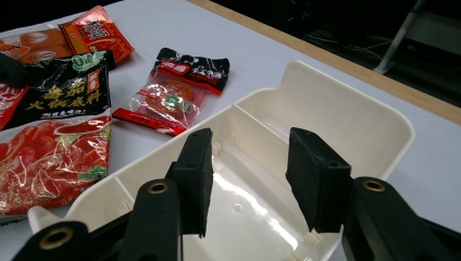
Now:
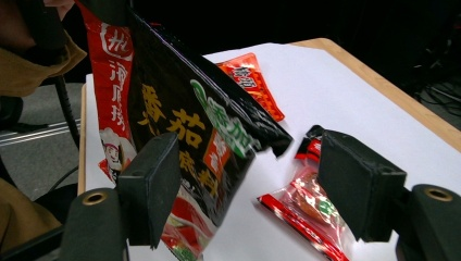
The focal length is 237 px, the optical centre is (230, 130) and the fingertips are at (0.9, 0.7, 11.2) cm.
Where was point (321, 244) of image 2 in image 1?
[168, 128]
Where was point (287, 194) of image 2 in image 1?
[136, 101]
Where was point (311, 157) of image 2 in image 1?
[160, 70]
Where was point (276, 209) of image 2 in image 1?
[127, 116]
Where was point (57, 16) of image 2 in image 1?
out of view
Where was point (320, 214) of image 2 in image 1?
[166, 107]
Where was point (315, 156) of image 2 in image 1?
[165, 70]
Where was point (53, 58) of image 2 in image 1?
out of view
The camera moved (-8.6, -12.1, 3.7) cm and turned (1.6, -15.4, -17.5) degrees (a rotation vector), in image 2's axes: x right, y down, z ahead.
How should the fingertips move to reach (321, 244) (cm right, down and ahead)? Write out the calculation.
In image 1: (168, 128)
Lens distortion: small
With the camera's turn undone = (168, 128) rotated by (-1.6, 15.4, 17.5) degrees = (234, 126)
Parallax in y = 126 - 244 = -118 px
Pixels from centre = 126 - 130 = -4 px
Depth = (focal length * move down - pixels from centre * move ahead) / parallax = (237 * (-12.1) - (-4) * 3.7) / (-118) = (-2867.7 - (-14.8)) / (-118) = -2852.9 / (-118) = 24.2 cm
Right of the camera = (x - centre x) * depth / focal length = (321 - 230) * 24.2 / 237 = 9.3 cm
Down from the camera = (y - centre y) * depth / focal length = (244 - 130) * 24.2 / 237 = 11.6 cm
Offset = (right, down, depth) - fingertips = (9.3, 11.6, 24.2) - (0.9, 0.7, 11.2) = (8.4, 10.9, 13.0) cm
Would the fingertips close on that exact spot? no
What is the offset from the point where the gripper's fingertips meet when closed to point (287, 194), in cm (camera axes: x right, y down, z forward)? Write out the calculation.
In image 1: (136, 101)
Lens distortion: small
With the camera's turn undone = (136, 101) rotated by (-1.6, 15.4, 17.5) degrees = (214, 93)
Parallax in y = 93 - 194 = -101 px
Pixels from centre = 93 - 130 = -37 px
Depth = (focal length * move down - pixels from centre * move ahead) / parallax = (237 * (-12.1) - (-37) * 3.7) / (-101) = (-2867.7 - (-136.9)) / (-101) = -2730.8 / (-101) = 27.0 cm
Right of the camera = (x - centre x) * depth / focal length = (287 - 230) * 27.0 / 237 = 6.5 cm
Down from the camera = (y - centre y) * depth / focal length = (194 - 130) * 27.0 / 237 = 7.3 cm
Offset = (right, down, depth) - fingertips = (6.5, 7.3, 27.0) - (0.9, 0.7, 11.2) = (5.6, 6.6, 15.8) cm
Would the fingertips close on that exact spot? no
